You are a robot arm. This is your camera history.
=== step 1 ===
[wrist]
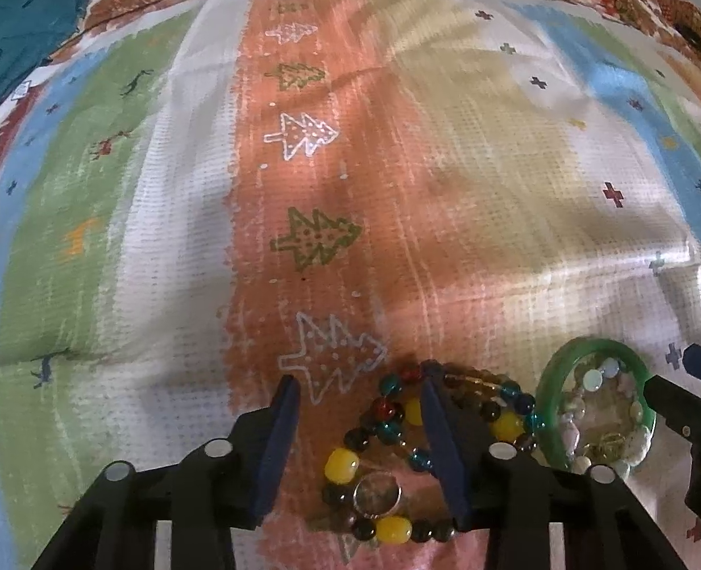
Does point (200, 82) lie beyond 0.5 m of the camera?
no
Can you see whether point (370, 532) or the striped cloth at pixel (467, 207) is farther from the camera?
I think the striped cloth at pixel (467, 207).
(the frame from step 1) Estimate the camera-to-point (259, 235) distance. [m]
0.165 m.
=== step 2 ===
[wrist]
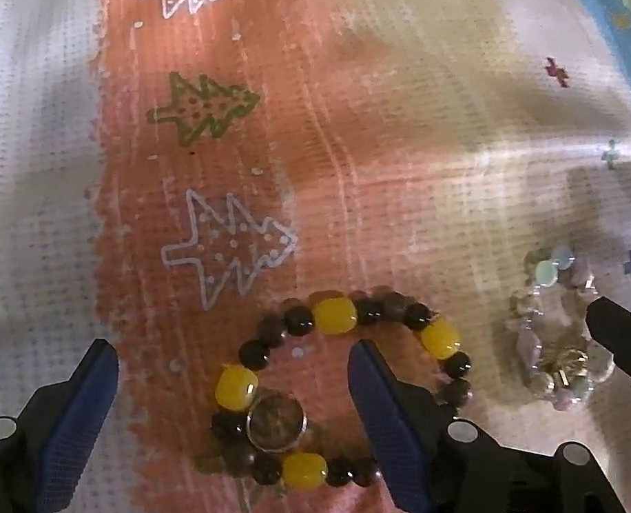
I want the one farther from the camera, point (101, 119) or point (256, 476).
Probably point (101, 119).
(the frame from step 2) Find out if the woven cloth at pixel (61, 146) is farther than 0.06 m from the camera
yes
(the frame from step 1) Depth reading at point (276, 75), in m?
The camera is 0.212 m from point (276, 75).
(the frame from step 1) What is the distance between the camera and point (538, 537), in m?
0.045 m.
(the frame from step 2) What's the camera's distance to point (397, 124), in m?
The depth is 0.156 m.
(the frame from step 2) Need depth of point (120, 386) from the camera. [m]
About 0.116 m.
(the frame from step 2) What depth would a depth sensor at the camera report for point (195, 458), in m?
The depth is 0.116 m.
